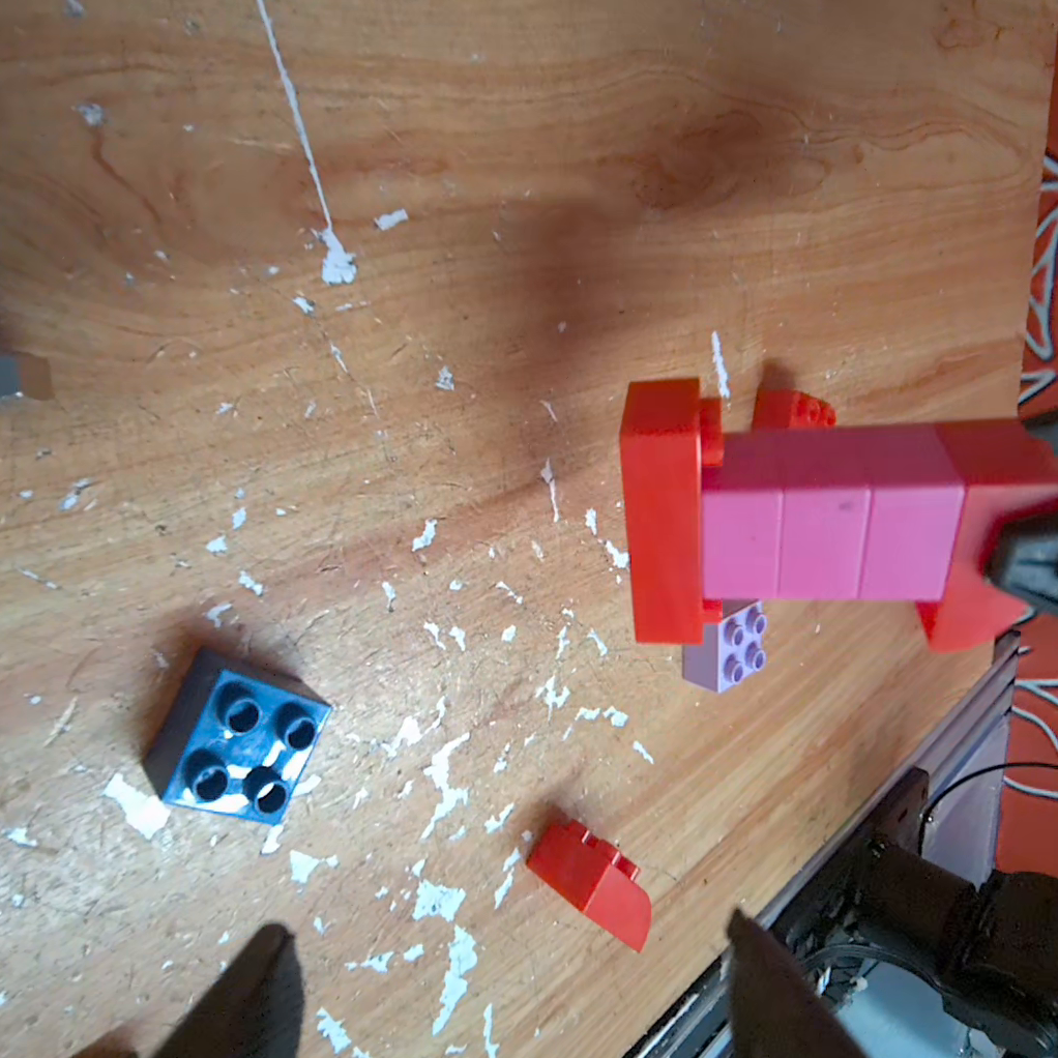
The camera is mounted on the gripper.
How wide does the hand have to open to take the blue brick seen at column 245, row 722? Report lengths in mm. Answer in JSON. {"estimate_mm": 35}
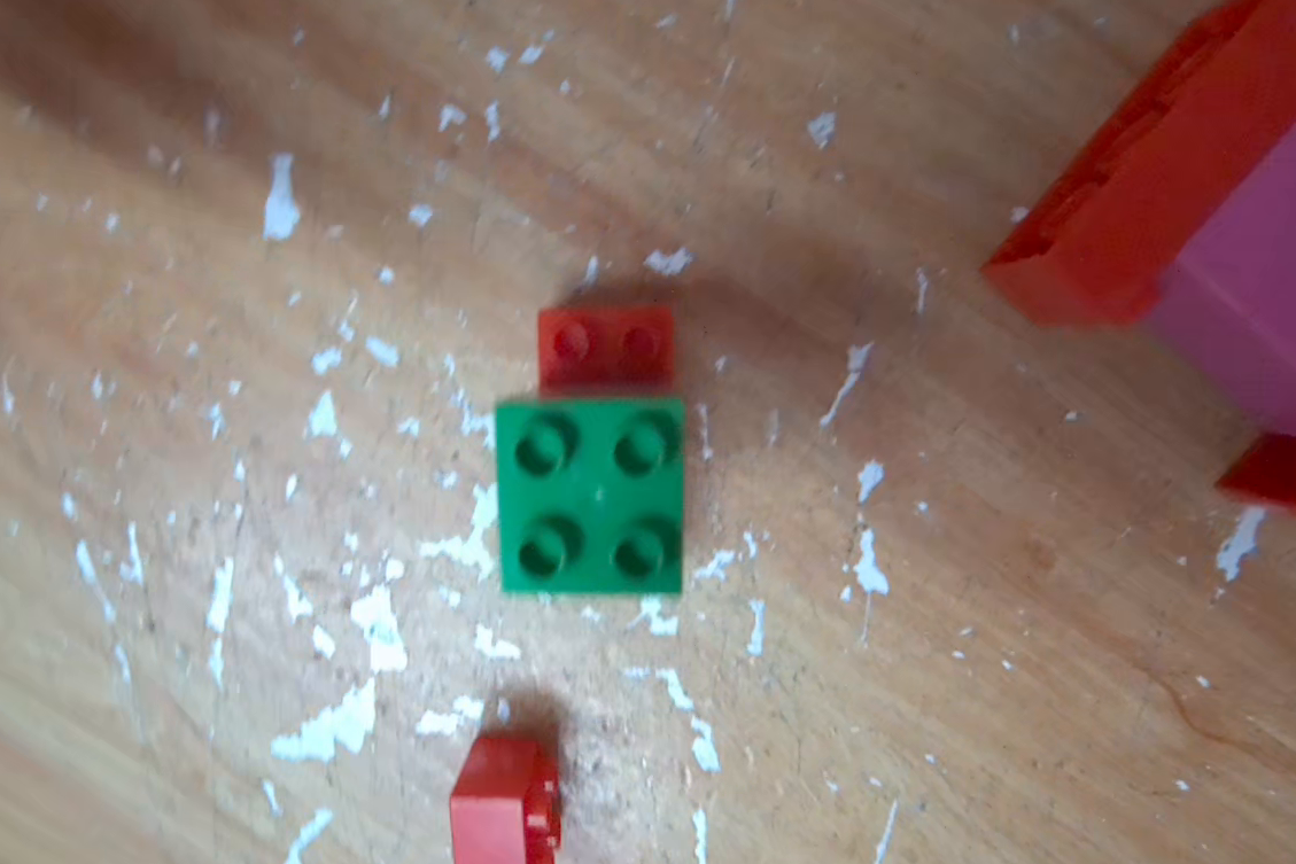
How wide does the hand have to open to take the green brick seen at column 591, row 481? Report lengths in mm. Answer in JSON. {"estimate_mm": 31}
